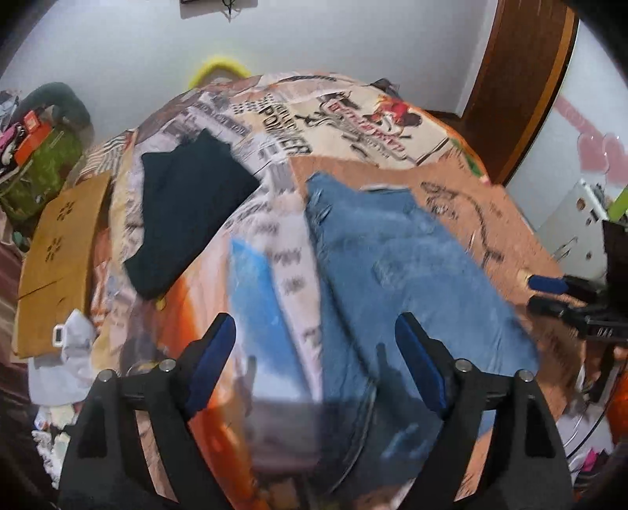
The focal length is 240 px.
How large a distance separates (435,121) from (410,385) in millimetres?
647

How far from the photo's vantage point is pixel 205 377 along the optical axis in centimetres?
7.5

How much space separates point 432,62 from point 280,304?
7.140ft

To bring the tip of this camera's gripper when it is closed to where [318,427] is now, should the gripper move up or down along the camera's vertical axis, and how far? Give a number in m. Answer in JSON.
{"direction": "down", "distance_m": 0.084}

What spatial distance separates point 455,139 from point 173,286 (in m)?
0.656

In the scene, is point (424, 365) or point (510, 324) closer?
point (424, 365)

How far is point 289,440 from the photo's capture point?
0.127 meters

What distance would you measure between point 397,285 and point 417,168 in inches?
14.15

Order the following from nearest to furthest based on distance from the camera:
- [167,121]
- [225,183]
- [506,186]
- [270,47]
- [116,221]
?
[225,183] < [116,221] < [167,121] < [270,47] < [506,186]

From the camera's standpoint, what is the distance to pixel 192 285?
0.810 ft

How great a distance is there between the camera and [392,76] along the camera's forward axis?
1403mm

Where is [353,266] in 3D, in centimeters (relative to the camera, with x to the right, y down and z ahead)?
(3.2, 1.1, 19.9)

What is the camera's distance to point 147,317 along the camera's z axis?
0.279 meters

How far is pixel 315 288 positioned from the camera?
228 millimetres

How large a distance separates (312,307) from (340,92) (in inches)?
24.65

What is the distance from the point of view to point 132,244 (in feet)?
1.123

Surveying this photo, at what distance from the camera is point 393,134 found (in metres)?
0.514

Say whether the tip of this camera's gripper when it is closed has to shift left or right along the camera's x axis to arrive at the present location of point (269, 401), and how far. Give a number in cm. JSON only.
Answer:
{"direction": "left", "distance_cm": 3.3}

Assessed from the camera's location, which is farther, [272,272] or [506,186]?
[506,186]

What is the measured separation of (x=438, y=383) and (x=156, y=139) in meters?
0.704

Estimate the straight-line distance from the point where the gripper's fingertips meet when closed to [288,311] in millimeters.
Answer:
80

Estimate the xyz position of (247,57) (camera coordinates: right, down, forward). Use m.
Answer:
(-0.393, -1.133, 1.013)

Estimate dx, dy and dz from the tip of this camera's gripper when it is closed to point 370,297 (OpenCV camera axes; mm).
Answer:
(43, -1, 50)

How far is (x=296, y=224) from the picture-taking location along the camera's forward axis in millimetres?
287

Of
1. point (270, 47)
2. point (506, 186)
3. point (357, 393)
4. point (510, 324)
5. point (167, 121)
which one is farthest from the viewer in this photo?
point (506, 186)

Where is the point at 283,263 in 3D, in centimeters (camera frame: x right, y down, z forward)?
(-3.3, 1.0, 24.6)

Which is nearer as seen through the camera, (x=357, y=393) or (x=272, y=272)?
(x=357, y=393)
